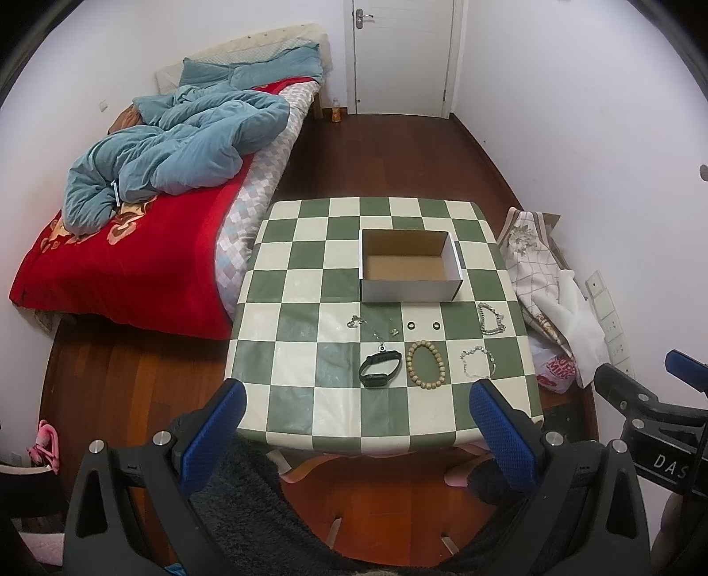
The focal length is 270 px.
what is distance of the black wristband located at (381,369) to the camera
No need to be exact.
0.45 m

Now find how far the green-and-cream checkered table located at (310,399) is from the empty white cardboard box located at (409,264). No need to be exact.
0.33 m

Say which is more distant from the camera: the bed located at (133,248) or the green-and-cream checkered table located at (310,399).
The bed

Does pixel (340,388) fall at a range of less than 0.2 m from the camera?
No

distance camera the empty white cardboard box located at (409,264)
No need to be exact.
0.56 m

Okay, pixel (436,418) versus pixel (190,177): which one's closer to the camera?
Pixel (436,418)

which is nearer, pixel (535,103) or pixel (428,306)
Pixel (428,306)

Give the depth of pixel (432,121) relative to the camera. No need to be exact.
2.03 m

